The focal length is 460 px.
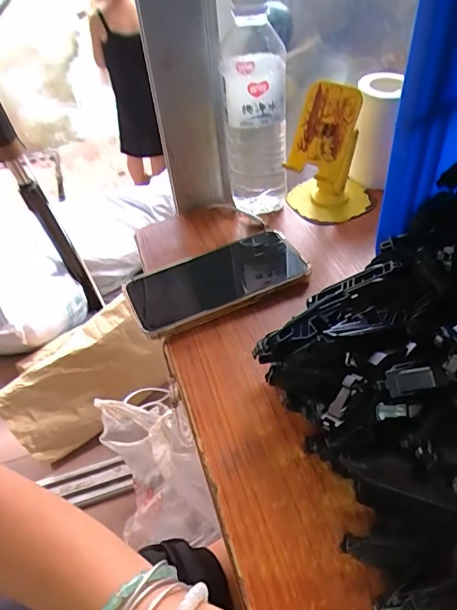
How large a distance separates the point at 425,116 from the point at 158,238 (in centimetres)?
28.9

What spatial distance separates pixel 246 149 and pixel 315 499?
332 millimetres

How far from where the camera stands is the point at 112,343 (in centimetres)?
92.7

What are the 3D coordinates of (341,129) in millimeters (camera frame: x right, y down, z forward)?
(112, -174, 457)

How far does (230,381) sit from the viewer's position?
36.9cm

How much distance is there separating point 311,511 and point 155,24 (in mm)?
413

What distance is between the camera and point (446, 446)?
255 mm

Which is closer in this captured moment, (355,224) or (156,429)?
(355,224)

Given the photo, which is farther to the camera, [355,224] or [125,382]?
[125,382]

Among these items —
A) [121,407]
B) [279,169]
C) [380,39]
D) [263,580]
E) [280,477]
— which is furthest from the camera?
[121,407]

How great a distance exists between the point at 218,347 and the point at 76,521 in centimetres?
16.9

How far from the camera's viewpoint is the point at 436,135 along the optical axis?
1.111 ft

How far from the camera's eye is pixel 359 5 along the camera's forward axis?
53.5cm

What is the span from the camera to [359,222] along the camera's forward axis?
1.685 ft

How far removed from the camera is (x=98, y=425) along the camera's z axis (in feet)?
3.13

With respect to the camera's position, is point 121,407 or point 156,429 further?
point 121,407

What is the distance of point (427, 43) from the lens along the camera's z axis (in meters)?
0.28

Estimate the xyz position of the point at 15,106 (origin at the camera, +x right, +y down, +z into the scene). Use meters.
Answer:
(-0.898, -0.838, 1.946)

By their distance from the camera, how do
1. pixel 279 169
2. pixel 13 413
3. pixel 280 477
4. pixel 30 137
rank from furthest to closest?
pixel 30 137 → pixel 13 413 → pixel 279 169 → pixel 280 477

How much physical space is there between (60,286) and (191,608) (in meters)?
0.98

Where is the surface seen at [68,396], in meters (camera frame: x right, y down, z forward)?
(-0.326, 0.185, 0.937)

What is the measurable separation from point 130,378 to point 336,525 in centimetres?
72.1

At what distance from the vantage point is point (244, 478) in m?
0.31
